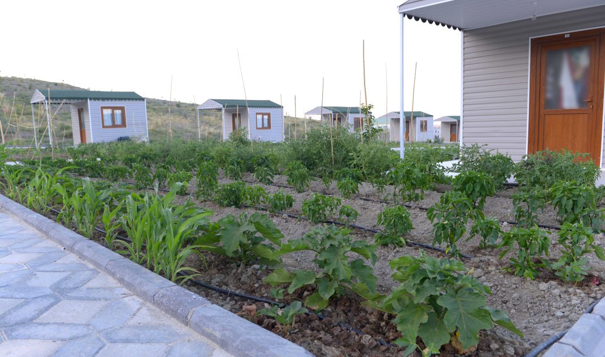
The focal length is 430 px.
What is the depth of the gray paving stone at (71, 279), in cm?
271.9
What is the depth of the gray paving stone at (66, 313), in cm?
227.9
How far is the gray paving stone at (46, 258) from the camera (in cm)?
318.0
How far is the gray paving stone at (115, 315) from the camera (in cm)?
224.6
